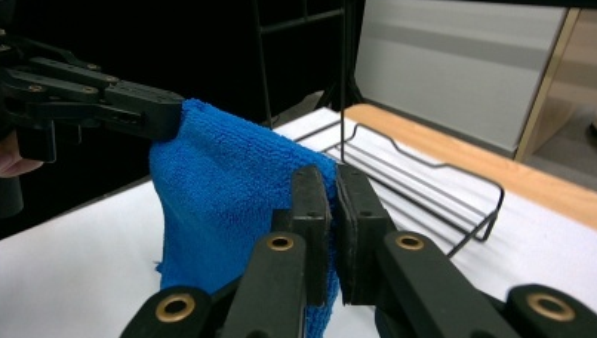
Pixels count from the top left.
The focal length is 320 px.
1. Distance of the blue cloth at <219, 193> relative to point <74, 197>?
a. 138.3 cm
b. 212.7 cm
a. 138.3 cm
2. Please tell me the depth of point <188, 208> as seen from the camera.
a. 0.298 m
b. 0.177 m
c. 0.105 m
b. 0.177 m
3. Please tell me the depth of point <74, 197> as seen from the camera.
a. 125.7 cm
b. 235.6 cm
a. 125.7 cm
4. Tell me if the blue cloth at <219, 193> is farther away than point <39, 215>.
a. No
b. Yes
a. No
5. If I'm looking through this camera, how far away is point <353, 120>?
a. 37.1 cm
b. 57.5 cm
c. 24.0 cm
b. 57.5 cm
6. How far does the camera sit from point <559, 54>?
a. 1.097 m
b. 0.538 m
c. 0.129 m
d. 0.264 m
a. 1.097 m
